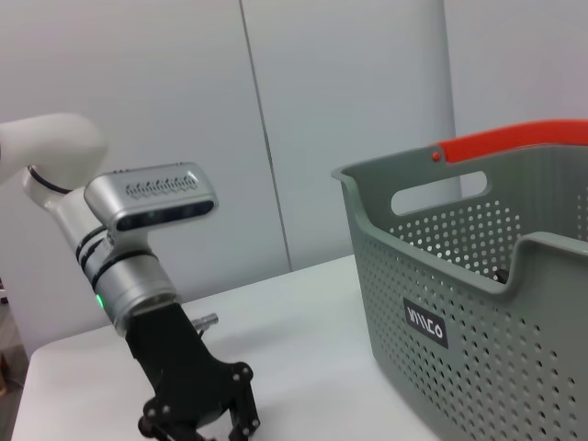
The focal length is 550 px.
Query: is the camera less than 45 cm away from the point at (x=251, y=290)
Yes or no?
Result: No.
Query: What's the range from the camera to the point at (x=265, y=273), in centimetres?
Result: The point at (x=265, y=273) sits about 89.1 cm away.
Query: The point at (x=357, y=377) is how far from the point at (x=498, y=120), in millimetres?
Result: Roughly 439 mm.
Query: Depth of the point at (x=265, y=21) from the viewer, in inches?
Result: Around 31.4 in.
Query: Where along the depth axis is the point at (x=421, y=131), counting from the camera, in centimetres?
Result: Roughly 91.6 cm.
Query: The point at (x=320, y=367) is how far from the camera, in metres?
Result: That's 0.572 m.
